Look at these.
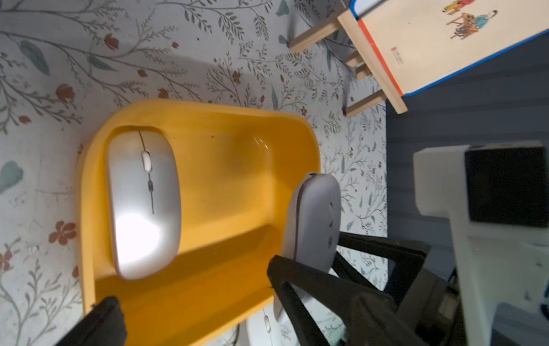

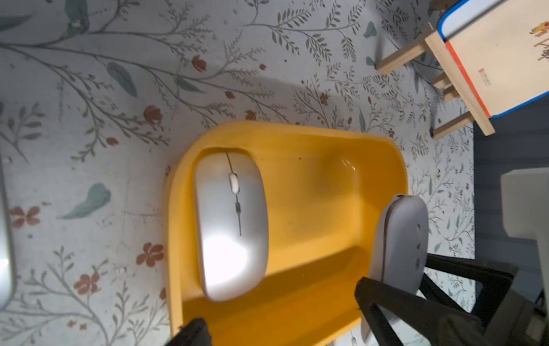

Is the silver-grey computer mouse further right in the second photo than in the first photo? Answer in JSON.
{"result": "yes"}
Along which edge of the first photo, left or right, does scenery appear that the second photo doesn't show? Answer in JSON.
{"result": "right"}
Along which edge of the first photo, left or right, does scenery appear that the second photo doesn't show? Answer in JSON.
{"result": "right"}
